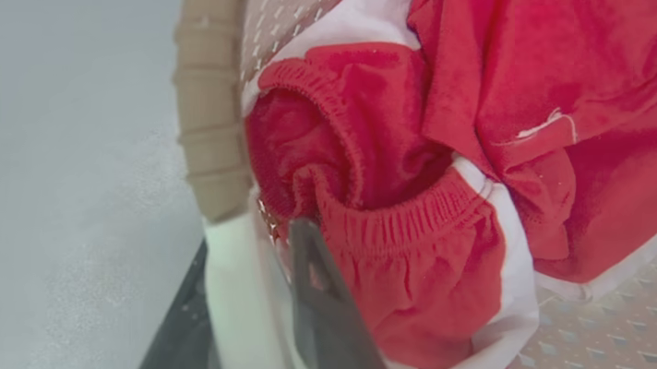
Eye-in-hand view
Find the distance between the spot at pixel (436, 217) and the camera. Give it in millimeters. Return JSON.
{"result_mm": 172}
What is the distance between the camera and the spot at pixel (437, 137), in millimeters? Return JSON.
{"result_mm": 184}
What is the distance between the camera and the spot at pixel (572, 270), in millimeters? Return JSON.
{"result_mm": 247}
